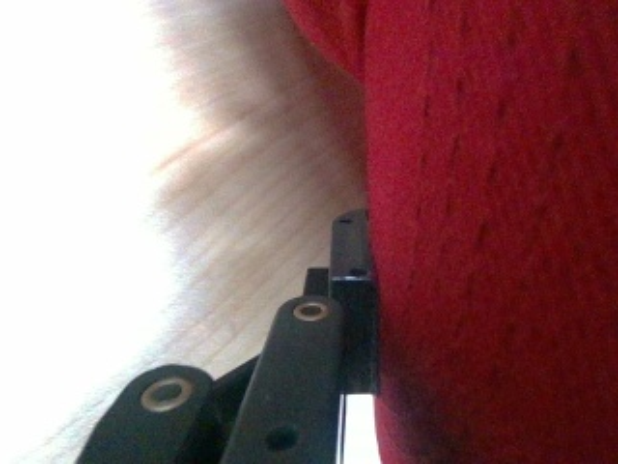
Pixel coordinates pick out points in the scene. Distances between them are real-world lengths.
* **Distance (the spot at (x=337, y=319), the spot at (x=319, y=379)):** 14 mm
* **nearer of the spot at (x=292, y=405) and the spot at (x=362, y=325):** The spot at (x=292, y=405)
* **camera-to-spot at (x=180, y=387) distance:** 63 mm
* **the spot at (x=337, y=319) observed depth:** 72 mm
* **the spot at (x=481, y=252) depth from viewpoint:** 55 mm
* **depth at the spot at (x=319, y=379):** 59 mm
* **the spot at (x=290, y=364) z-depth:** 62 mm
